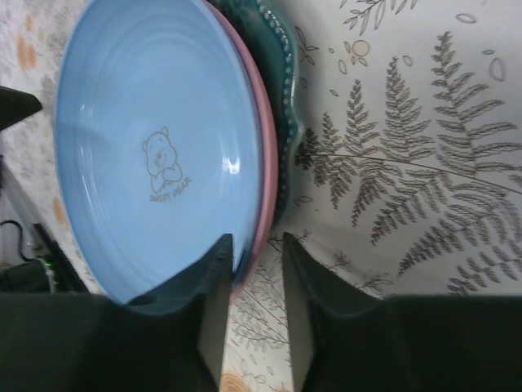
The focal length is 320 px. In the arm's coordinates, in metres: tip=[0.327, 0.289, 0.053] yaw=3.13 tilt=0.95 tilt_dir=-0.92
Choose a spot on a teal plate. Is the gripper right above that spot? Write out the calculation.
Teal plate: pixel (258, 20)
Going straight down, the gripper lands at: (304, 224)
Error right in the picture: about -0.010 m
Error up in the picture: about 0.100 m
Picture right, in the arm's axes = (cos(yaw), sin(yaw)) = (cos(3.13), sin(3.13)) = (-1.000, 0.012)
Picture up, in the arm's axes = (-sin(yaw), cos(yaw)) = (-0.012, -1.000)
Move = error right * picture right + error up * picture up = -0.010 * (-1.000, 0.012) + 0.100 * (-0.012, -1.000) = (0.009, -0.100) m
Target = tip + move = (0.327, 0.289) + (0.009, -0.100) = (0.336, 0.189) m
Length of the move = sqrt(0.009^2 + (-0.100)^2) = 0.100 m
Lined up (within 0.02 m)? 0.100 >= 0.02, so no
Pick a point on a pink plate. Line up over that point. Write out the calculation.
Pink plate: pixel (258, 86)
Going straight down, the gripper lands at: (304, 224)
Error right in the picture: about 0.006 m (measured in the arm's xy plane; from this camera angle, the point appears left of the landing spot)
Error up in the picture: about 0.067 m
Picture right, in the arm's axes = (cos(yaw), sin(yaw)) = (cos(3.13), sin(3.13)) = (-1.000, 0.012)
Picture up, in the arm's axes = (-sin(yaw), cos(yaw)) = (-0.012, -1.000)
Move = error right * picture right + error up * picture up = 0.006 * (-1.000, 0.012) + 0.067 * (-0.012, -1.000) = (-0.007, -0.067) m
Target = tip + move = (0.327, 0.289) + (-0.007, -0.067) = (0.320, 0.222) m
Length of the move = sqrt((-0.007)^2 + (-0.067)^2) = 0.067 m
Lined up before the move (within 0.02 m)? 0.067 >= 0.02, so no
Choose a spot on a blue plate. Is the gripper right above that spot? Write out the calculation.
Blue plate: pixel (158, 146)
Going straight down, the gripper lands at: (304, 224)
Error right in the picture: about -0.090 m
Error up in the picture: about 0.042 m
Picture right, in the arm's axes = (cos(yaw), sin(yaw)) = (cos(3.13), sin(3.13)) = (-1.000, 0.012)
Picture up, in the arm's axes = (-sin(yaw), cos(yaw)) = (-0.012, -1.000)
Move = error right * picture right + error up * picture up = -0.090 * (-1.000, 0.012) + 0.042 * (-0.012, -1.000) = (0.089, -0.043) m
Target = tip + move = (0.327, 0.289) + (0.089, -0.043) = (0.416, 0.246) m
Length of the move = sqrt(0.089^2 + (-0.043)^2) = 0.099 m
Lined up (within 0.02 m)? 0.099 >= 0.02, so no
